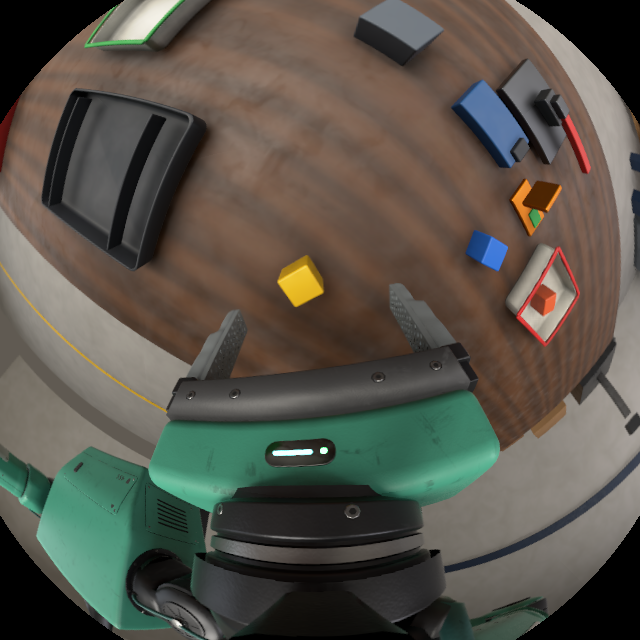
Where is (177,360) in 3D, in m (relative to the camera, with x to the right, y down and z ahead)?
(-1.033, 0.294, 1.397)

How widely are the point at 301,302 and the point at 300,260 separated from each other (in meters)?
0.036

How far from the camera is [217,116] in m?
0.119

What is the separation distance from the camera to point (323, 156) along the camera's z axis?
14.6cm

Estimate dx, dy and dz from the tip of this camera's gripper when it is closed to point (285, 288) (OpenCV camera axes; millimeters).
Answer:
(-23, -16, 12)

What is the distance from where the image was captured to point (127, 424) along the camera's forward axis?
6.868ft

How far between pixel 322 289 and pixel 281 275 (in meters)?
0.036

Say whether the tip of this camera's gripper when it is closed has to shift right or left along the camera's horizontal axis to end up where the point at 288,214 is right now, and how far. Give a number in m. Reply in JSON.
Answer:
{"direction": "left", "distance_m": 0.022}

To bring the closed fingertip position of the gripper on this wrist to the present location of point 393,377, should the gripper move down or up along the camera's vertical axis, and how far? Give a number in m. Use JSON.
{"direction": "down", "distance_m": 0.028}

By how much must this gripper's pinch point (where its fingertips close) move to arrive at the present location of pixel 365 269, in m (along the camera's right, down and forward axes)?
(0.046, -0.037, 0.036)

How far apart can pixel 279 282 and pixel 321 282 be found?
36 mm

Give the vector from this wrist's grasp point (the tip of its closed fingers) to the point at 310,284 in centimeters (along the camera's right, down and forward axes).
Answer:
(-0.4, -1.9, 1.1)

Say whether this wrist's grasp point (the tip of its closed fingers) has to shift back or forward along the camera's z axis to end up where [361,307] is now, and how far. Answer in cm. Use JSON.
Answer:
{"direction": "forward", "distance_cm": 5.8}

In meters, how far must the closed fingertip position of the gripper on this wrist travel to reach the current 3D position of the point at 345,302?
0.062

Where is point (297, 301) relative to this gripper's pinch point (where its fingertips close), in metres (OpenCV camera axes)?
(-0.014, -0.006, 0.019)

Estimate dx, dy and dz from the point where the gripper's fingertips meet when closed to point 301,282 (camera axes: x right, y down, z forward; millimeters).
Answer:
(-11, -20, 10)

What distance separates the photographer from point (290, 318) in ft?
0.745

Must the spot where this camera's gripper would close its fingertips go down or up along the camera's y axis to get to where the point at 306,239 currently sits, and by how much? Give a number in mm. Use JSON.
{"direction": "up", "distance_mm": 60}

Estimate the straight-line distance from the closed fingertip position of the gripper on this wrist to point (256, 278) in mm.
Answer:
73

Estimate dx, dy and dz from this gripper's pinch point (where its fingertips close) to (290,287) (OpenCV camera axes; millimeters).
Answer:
(-19, -17, 12)
